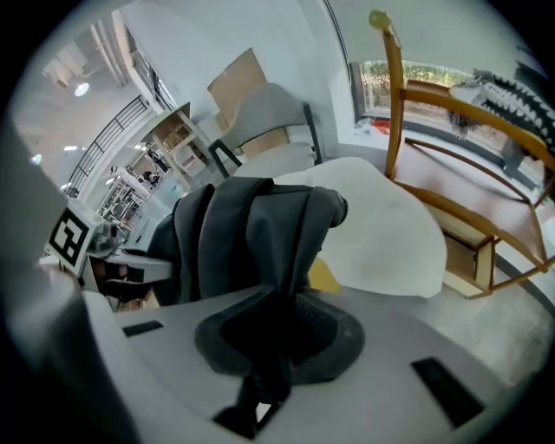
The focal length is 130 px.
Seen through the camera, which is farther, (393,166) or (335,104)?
(335,104)

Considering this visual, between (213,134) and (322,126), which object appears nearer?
(322,126)

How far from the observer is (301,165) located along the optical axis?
0.47 m

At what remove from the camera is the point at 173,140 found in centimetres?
136.1

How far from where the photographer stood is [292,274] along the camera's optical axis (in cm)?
9.1

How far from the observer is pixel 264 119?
25.03 inches

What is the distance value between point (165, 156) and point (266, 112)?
3.655 ft

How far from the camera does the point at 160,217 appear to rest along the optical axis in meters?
1.31

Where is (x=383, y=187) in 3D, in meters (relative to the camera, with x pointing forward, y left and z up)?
(0.257, -0.242, 0.078)

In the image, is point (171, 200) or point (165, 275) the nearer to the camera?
point (165, 275)

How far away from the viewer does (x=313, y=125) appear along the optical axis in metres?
0.41

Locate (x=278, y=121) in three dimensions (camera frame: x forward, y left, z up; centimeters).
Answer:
(63.8, 1.3, 56.2)

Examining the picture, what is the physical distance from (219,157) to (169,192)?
1.28 metres

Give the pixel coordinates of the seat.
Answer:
(387, 230)

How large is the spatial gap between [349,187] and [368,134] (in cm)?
48.6

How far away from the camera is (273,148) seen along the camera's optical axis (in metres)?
0.71

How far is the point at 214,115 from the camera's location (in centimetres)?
106.6

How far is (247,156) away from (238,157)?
0.643 ft
